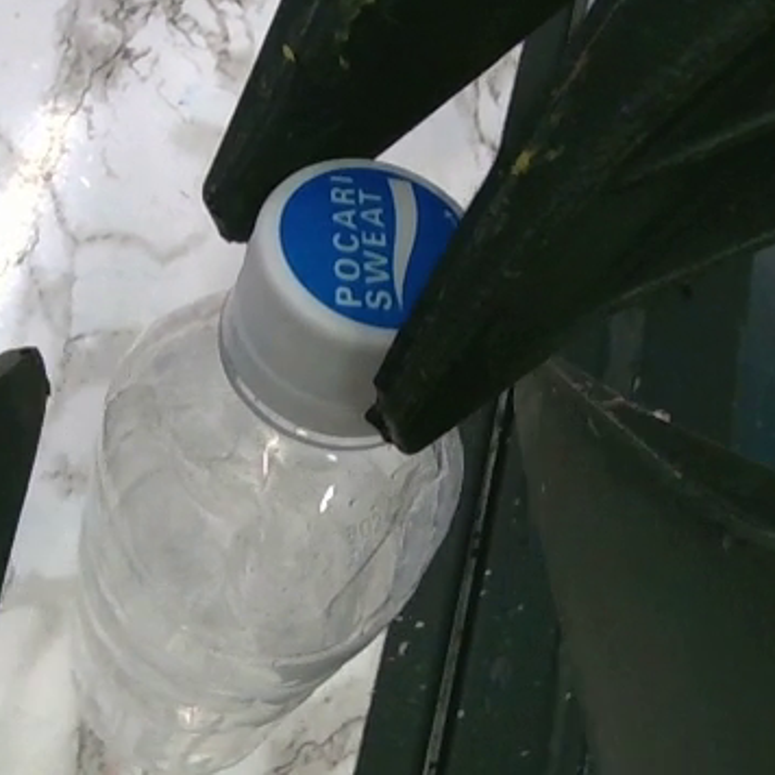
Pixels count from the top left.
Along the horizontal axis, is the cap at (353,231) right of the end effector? yes
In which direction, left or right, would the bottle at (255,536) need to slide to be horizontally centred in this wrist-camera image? right
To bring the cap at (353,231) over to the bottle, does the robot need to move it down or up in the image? down
